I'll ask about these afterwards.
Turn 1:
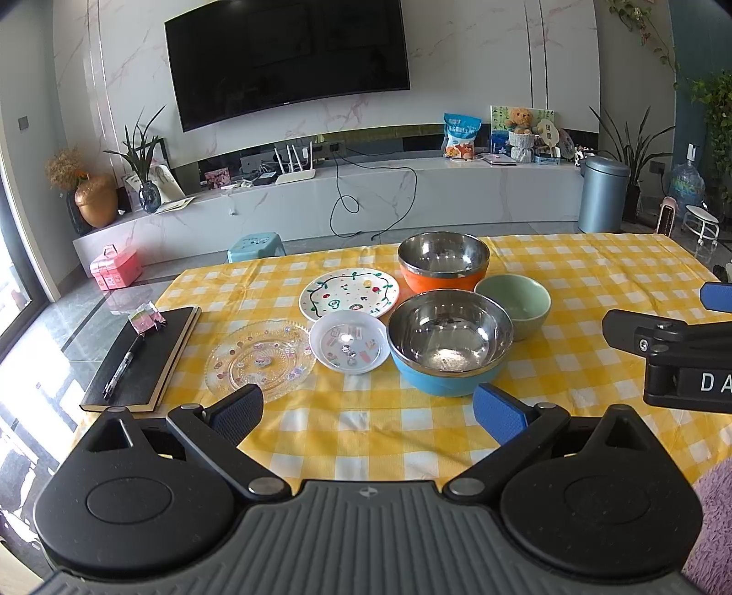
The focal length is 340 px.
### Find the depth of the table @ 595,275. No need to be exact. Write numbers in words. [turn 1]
Forty-nine centimetres

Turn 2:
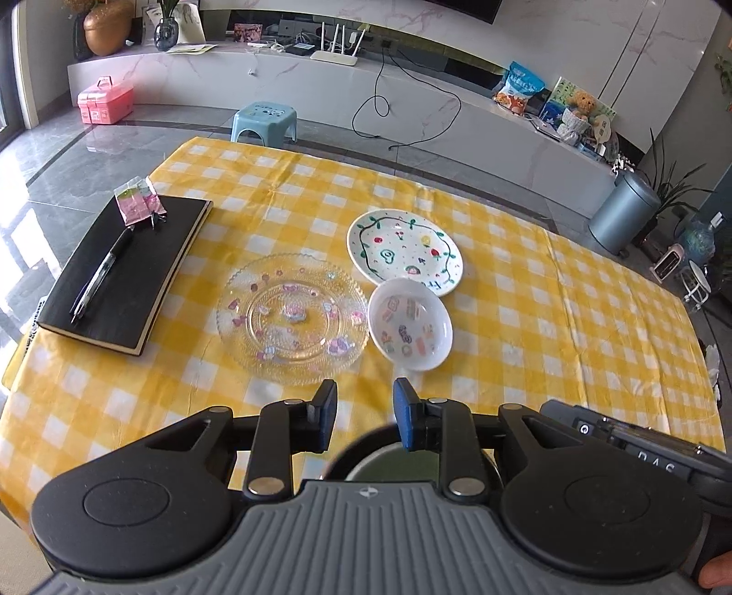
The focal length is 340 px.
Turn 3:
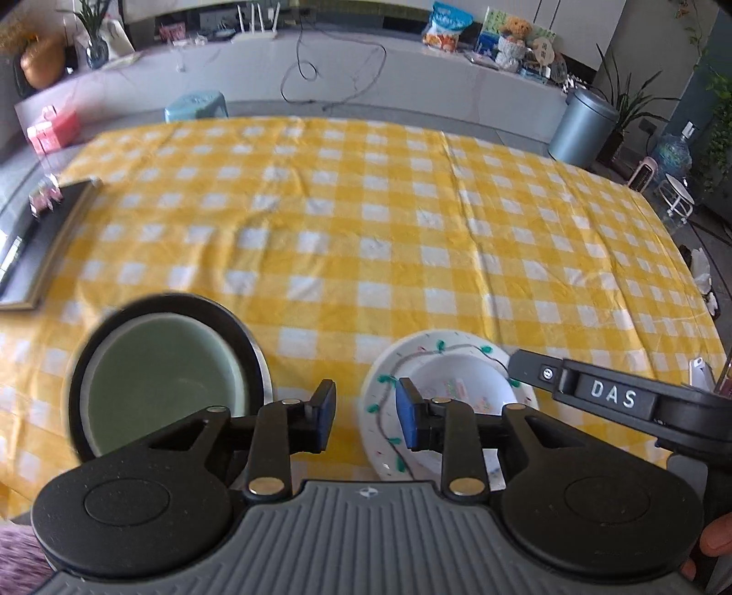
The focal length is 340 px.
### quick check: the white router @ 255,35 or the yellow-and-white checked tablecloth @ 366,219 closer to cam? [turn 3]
The yellow-and-white checked tablecloth

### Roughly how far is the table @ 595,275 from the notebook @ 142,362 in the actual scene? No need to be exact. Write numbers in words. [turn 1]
Seventy-two centimetres

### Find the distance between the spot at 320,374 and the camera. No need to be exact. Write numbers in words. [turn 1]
Thirty-nine centimetres

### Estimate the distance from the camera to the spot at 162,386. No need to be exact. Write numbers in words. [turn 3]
Eighteen centimetres

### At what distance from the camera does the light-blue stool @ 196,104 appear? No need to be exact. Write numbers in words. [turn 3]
Ninety-nine centimetres

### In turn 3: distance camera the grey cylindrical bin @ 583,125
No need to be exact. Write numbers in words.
One hundred sixteen centimetres

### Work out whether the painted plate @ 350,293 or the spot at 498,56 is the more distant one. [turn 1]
The spot at 498,56

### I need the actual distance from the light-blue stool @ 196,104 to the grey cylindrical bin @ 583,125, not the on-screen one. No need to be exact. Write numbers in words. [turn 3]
One hundred sixty-two centimetres

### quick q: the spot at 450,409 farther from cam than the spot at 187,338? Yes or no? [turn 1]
No

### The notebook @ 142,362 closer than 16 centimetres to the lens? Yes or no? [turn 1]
No

